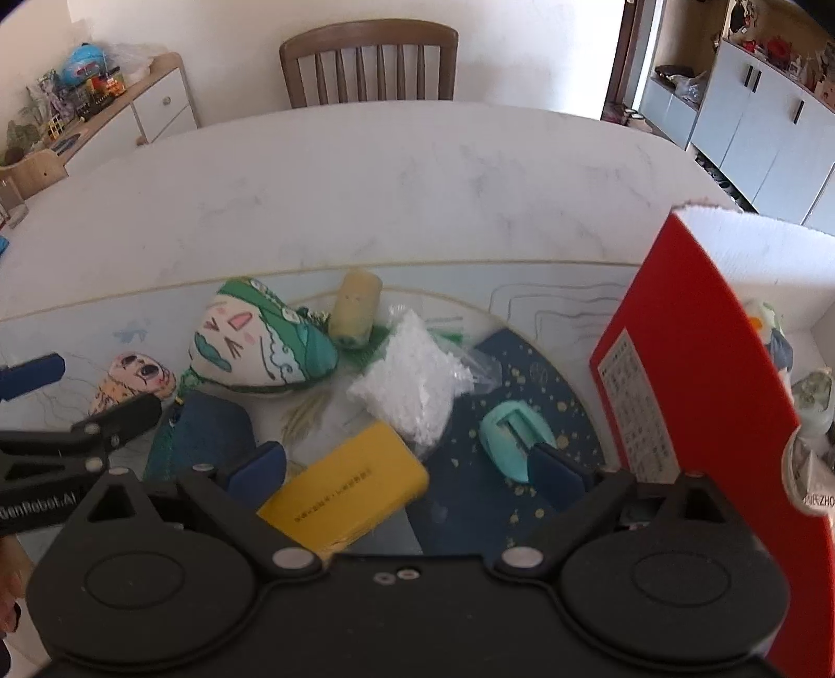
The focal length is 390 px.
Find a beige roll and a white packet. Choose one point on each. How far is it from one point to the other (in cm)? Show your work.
Beige roll: pixel (355, 311), depth ~ 20.4 cm
White packet: pixel (410, 378), depth ~ 17.8 cm
Gap across the image ~ 4.5 cm
Depth gap = 20.4 - 17.8 = 2.6 cm
Total distance = sqrt(gap across the image**2 + depth gap**2) = sqrt(4.5**2 + 2.6**2) = 5.2 cm
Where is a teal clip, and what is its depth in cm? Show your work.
Pixel: (508, 436)
Edges: (492, 462), (543, 416)
Span in the image = sqrt((543 - 492)**2 + (462 - 416)**2) = 69 px
Physical span ~ 3.1 cm
Distance = focal length * physical span / span in the image = 390 * 3.1 / 69 = 17.5 cm
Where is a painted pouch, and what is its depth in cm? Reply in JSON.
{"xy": [256, 342], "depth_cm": 17.2}
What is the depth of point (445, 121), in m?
0.371
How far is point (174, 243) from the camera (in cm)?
27.4
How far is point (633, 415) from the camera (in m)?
0.162
